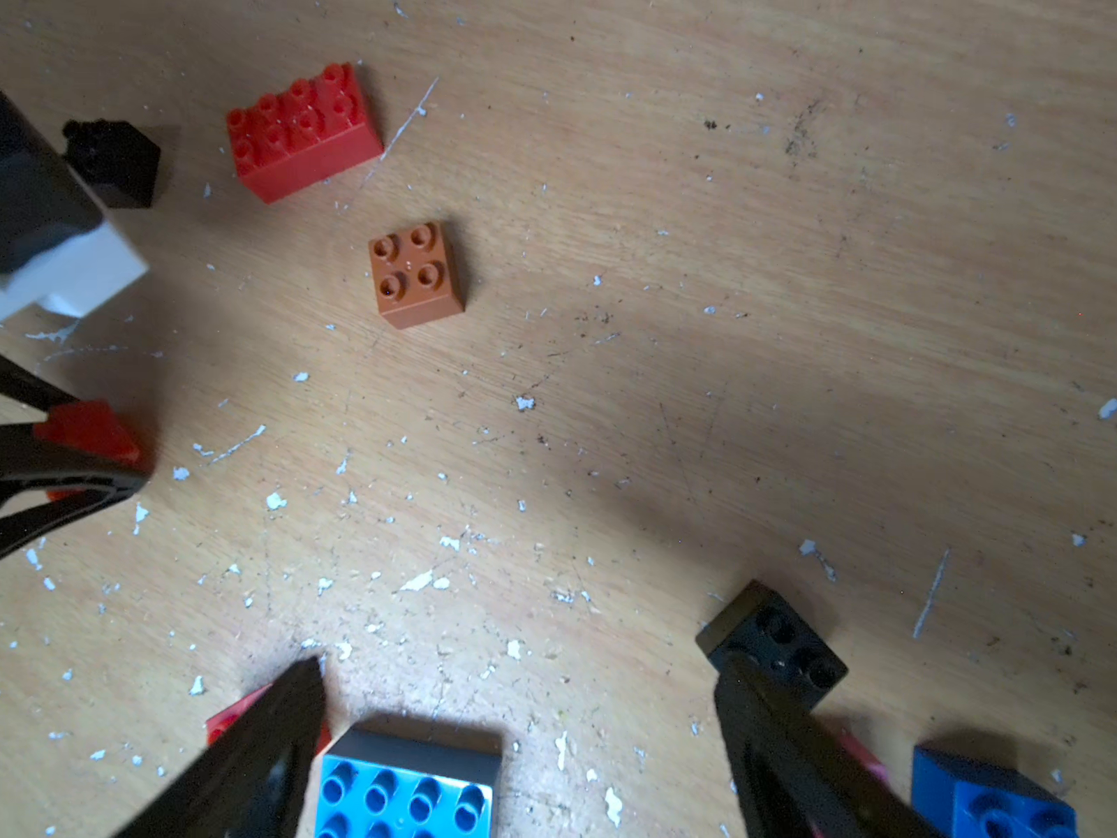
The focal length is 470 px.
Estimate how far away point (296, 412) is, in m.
0.211
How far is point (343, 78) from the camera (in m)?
0.205
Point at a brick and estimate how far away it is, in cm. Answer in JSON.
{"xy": [301, 135], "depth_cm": 21.0}
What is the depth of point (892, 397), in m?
0.177
